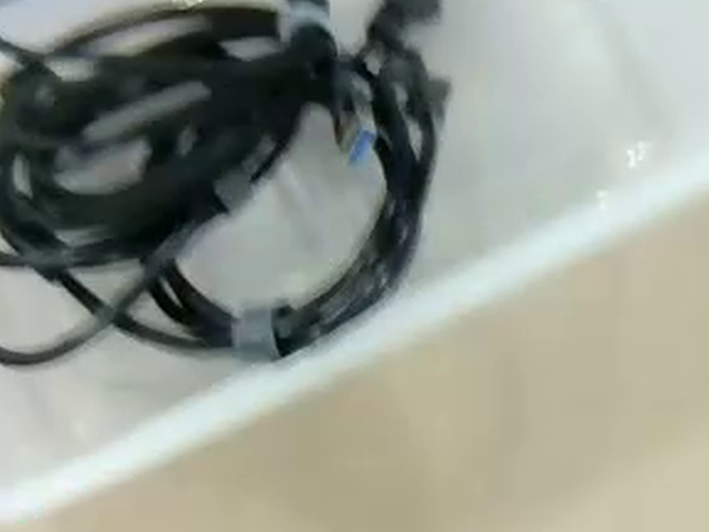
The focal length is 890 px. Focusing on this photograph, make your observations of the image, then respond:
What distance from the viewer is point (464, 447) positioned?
14.26 inches

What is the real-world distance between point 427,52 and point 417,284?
0.338 ft

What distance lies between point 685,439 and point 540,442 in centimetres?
6.4

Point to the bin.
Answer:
(695,60)

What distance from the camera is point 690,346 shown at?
36.5cm

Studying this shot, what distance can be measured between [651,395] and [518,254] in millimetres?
139

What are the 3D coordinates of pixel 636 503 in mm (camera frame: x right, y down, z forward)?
(119, 99, 354)

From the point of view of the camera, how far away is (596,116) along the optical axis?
37.7 cm

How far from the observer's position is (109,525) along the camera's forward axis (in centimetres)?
36.3

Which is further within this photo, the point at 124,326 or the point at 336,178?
the point at 336,178

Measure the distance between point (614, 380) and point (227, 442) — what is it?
0.165 meters

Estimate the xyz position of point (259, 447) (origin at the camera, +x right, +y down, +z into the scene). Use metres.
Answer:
(-0.040, 0.075, 0.366)

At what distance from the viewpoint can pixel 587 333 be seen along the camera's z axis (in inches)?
14.50

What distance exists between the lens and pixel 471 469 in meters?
0.360

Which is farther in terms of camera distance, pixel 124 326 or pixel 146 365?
pixel 146 365

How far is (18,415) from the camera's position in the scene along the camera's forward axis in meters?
0.374

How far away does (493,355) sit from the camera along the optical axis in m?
0.369

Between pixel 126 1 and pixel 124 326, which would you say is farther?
pixel 126 1
